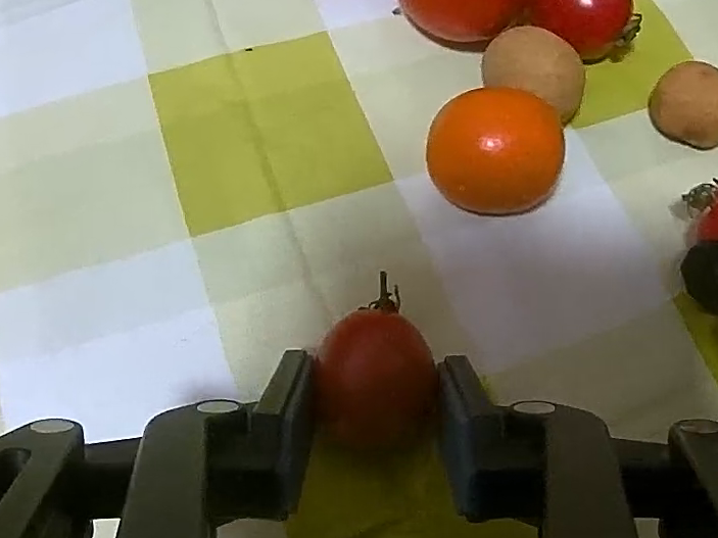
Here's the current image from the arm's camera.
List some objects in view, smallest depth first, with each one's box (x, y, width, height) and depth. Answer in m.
- orange fruit: [426, 88, 139, 126], 0.179 m
- brown round fruit: [481, 26, 104, 97], 0.198 m

